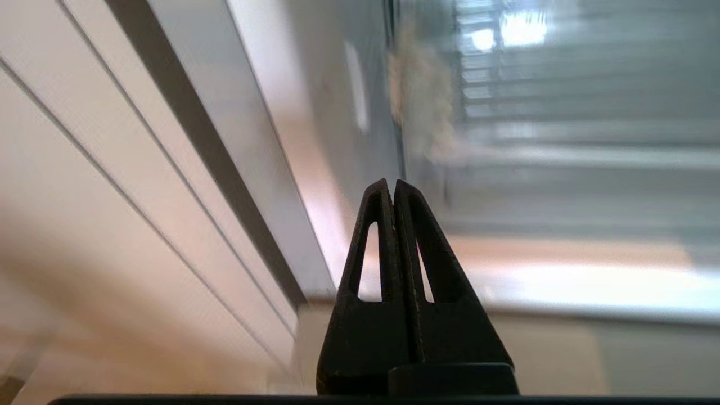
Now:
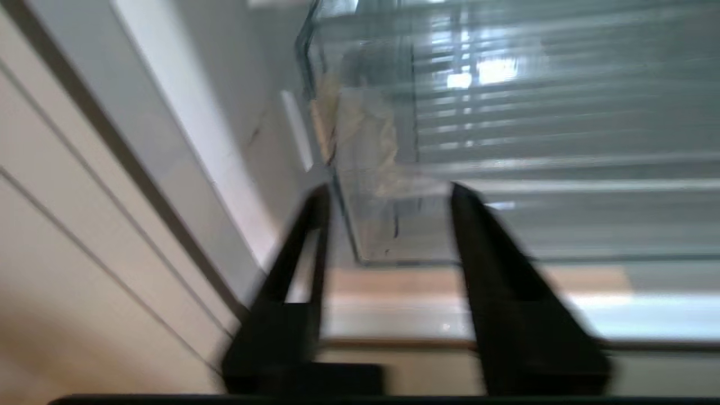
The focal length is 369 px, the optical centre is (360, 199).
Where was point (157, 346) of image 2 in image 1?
[195, 297]
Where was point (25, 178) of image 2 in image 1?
[81, 127]
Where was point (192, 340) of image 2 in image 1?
[229, 293]
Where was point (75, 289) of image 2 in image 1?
[121, 240]
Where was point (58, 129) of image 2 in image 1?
[119, 77]
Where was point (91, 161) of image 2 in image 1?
[149, 111]
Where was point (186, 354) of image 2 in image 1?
[222, 306]
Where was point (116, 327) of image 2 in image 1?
[157, 277]
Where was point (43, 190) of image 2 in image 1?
[98, 140]
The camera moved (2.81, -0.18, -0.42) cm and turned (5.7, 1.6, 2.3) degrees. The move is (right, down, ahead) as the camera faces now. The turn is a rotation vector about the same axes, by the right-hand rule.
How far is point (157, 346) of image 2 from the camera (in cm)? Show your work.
Same point in image 1: (195, 297)
Lens distortion: small
Without the rotation = (195, 297) rotated by (-5.7, -1.6, -2.3) degrees = (182, 346)
Parallax in x = 182 − 157 = 25 px
Pixels from centre = 182 − 360 = -178 px
Depth = (focal length × move right − pixels from centre × move ahead) / parallax = (369 × 2.81 − (-178) × (-0.42)) / 25 = (1036.89 − 74.76) / 25 = 962.13 / 25 = 38.5 cm
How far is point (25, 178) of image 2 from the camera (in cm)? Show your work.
Same point in image 1: (81, 127)
Lens distortion: small
Without the rotation = (81, 127) rotated by (-5.7, -1.6, -2.3) degrees = (66, 175)
Parallax in x = 66 − 25 = 41 px
Pixels from centre = 66 − 360 = -294 px
Depth = (focal length × move right − pixels from centre × move ahead) / parallax = (369 × 2.81 − (-294) × (-0.42)) / 41 = (1036.89 − 123.48) / 41 = 913.41 / 41 = 22.3 cm
